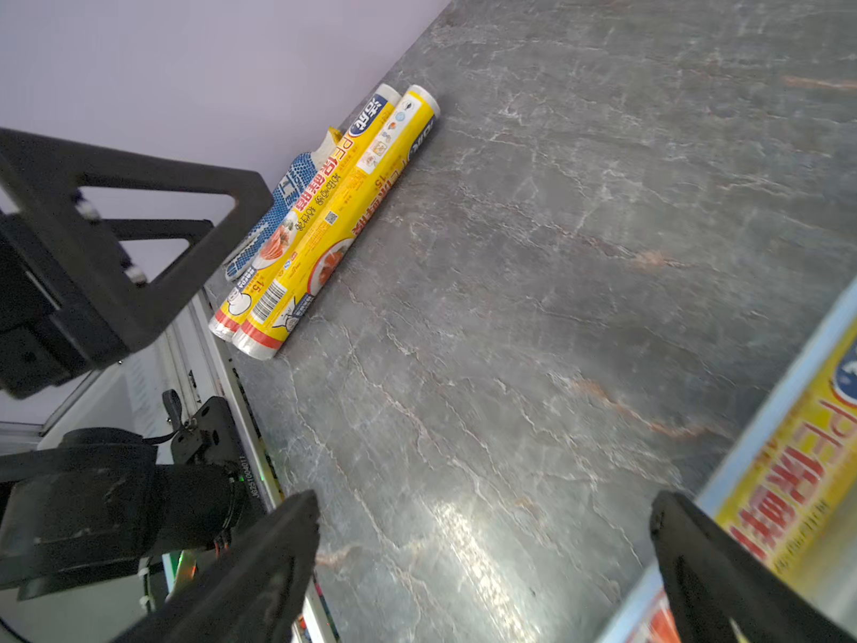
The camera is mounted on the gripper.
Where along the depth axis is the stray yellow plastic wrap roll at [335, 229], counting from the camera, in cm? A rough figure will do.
The stray yellow plastic wrap roll at [335, 229] has a depth from the camera of 35 cm.

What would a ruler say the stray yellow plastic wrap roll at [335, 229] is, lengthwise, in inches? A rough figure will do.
Taking its longest dimension, the stray yellow plastic wrap roll at [335, 229] measures about 12 in.

